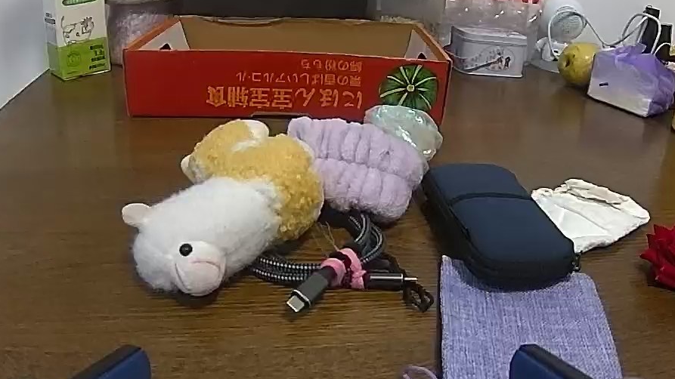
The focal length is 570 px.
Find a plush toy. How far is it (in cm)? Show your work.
Pixel: (255, 193)
Opposite edges: (135, 259), (310, 149)
Apparent span = √((310 - 135)² + (259 - 149)²) = 207 px
Actual span ≈ 11.6 cm
Distance from the camera = focal length · actual span / apparent span = 570 · 11.6 / 207 = 31.9 cm
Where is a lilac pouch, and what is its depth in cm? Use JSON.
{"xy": [486, 322], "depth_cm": 28.9}
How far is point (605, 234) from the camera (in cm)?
37.0
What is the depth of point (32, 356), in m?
0.248
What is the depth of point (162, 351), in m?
0.263
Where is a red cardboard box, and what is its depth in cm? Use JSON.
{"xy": [196, 67], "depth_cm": 52.8}
